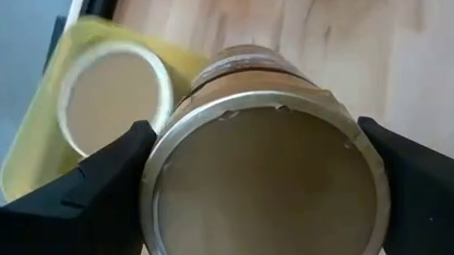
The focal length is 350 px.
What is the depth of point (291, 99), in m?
0.08
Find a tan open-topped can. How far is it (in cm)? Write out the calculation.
Location: (264, 192)
Edges: (150, 158), (379, 158)
Size in pixels = 379 - 150 = 229 px
Real size ≈ 5.2 cm
Depth = focal length × real size / size in pixels = 350 × 5.2 / 229 = 7.9 cm
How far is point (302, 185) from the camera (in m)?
0.08
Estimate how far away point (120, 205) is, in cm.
7.3
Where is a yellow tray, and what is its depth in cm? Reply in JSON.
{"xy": [40, 157], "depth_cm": 24.0}
